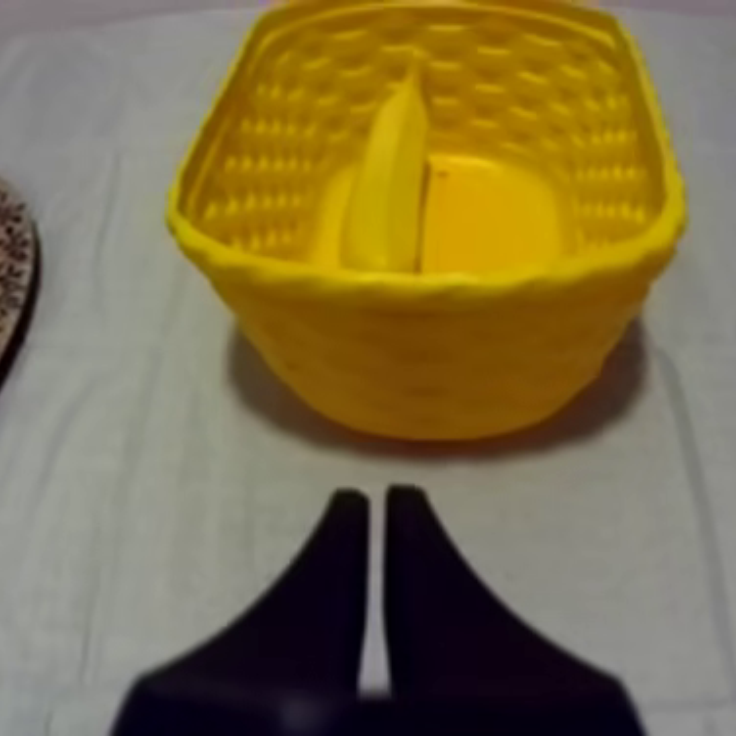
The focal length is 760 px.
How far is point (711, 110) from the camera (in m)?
0.474
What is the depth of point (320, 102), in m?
0.385
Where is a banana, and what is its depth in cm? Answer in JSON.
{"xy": [386, 175], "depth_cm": 36.6}
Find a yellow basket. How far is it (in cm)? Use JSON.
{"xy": [433, 363], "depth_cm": 25.0}
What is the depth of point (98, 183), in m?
0.434
